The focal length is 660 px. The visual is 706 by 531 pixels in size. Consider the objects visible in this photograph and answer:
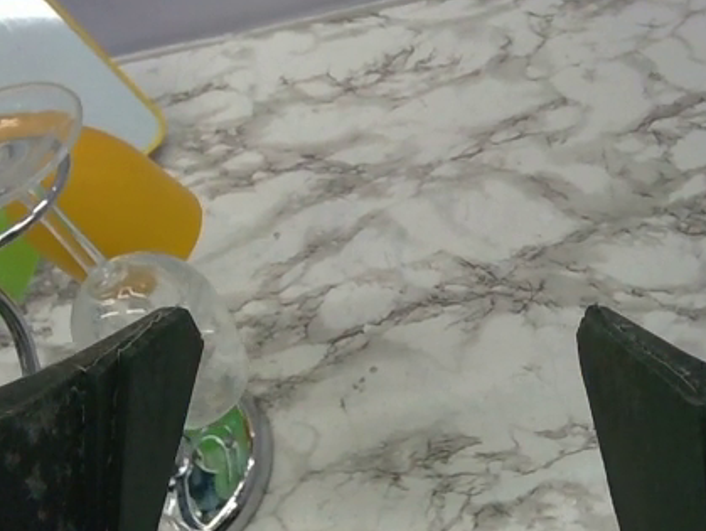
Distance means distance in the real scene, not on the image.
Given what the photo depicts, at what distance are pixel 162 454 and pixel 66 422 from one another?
0.04 metres

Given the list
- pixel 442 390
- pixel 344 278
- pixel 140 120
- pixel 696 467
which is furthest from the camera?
pixel 140 120

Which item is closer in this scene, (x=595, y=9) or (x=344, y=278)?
(x=344, y=278)

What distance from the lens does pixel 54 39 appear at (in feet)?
2.09

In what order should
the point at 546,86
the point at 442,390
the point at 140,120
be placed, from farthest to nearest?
the point at 140,120
the point at 546,86
the point at 442,390

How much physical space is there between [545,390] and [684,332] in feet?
0.37

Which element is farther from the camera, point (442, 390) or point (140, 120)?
point (140, 120)

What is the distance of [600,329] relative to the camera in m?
0.13

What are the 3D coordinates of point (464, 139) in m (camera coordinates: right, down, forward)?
(0.106, -0.120, 0.618)

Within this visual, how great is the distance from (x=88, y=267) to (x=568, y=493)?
0.34 metres

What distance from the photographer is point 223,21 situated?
0.78 metres

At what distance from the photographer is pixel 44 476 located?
9.3 centimetres

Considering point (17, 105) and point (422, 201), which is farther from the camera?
point (422, 201)

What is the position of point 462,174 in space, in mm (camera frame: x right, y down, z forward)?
(101, -84, 599)

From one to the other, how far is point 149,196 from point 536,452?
1.019 ft

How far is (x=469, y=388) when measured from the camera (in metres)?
0.50

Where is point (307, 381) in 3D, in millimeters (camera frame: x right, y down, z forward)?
(-35, 93, 539)

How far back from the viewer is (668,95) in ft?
1.91

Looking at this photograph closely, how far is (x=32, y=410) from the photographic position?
0.305 ft

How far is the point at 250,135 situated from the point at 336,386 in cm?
29.7

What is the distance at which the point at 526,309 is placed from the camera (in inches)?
20.42

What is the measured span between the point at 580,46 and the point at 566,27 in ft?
0.10

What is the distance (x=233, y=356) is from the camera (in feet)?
1.11
